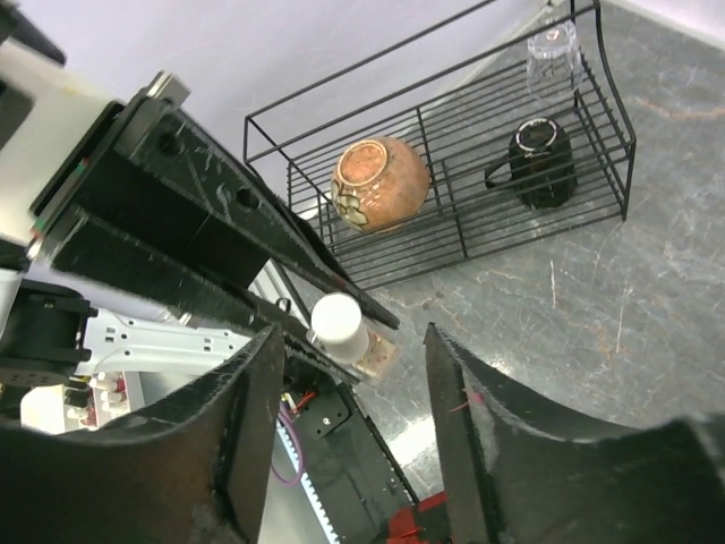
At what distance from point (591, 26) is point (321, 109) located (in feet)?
1.524

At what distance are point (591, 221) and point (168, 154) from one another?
58.8 cm

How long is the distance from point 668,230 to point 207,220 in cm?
58.5

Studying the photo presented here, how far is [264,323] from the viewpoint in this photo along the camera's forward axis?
0.581ft

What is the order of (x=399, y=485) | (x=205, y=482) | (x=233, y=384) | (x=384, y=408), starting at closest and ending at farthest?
(x=205, y=482) < (x=233, y=384) < (x=399, y=485) < (x=384, y=408)

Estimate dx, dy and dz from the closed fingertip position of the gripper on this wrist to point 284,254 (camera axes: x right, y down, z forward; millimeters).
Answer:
(-28, -28, 25)

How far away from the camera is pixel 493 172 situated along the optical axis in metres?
0.633

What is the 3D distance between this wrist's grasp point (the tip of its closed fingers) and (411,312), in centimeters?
52.3

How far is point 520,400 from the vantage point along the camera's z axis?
8.5 centimetres

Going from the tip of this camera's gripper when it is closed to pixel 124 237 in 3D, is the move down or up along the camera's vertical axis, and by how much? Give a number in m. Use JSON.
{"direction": "up", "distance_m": 0.033}

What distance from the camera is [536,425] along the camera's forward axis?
6.9 centimetres

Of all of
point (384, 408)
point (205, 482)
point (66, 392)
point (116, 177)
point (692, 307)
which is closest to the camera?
point (205, 482)

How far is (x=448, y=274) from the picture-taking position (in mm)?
661

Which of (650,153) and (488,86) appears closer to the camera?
(650,153)

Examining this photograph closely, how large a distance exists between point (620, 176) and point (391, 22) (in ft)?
1.386

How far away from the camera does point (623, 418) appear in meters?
0.502

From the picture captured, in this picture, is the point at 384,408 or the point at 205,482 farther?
the point at 384,408

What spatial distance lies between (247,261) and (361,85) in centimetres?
63.6

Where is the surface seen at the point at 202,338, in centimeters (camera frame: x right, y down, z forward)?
(-18.9, 7.8, 52.8)

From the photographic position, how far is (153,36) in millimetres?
558

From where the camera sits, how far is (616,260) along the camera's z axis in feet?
1.862

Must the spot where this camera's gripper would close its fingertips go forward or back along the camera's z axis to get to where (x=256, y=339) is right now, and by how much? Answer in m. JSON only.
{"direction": "back", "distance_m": 0.020}

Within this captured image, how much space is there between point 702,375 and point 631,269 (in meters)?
0.143

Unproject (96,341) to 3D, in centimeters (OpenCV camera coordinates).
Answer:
(-26.9, 7.0, 44.9)

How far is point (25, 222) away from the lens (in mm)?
150

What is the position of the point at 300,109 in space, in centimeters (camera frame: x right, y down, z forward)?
(-9.9, -27.3, 73.7)

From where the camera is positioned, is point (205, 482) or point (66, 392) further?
point (66, 392)
